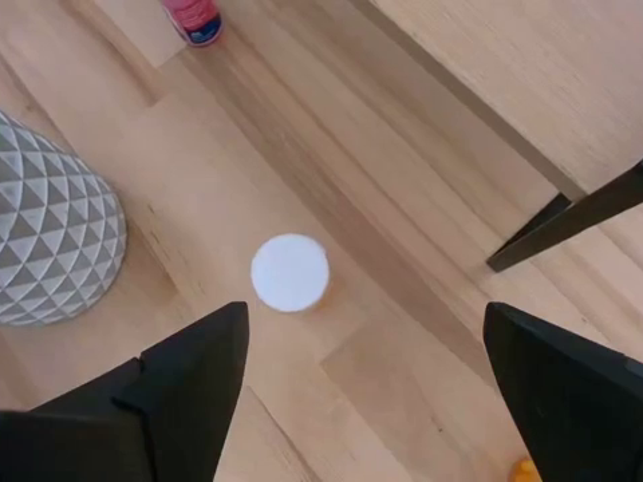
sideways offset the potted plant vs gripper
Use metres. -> 0.174m to the left
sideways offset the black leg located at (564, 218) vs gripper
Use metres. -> 0.088m to the right
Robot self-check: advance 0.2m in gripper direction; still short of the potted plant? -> no
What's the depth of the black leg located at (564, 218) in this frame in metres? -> 0.182m
